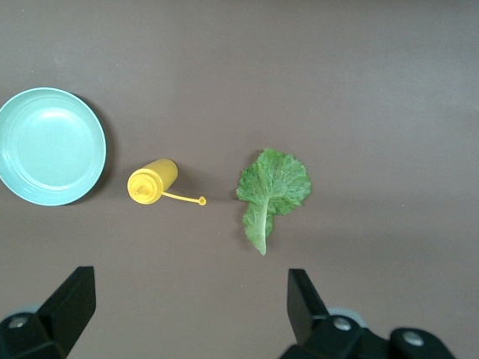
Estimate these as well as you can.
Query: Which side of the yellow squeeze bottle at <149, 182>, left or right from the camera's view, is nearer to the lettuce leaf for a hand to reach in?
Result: right
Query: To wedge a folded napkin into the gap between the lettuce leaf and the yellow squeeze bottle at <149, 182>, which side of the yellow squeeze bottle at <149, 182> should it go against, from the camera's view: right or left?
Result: right
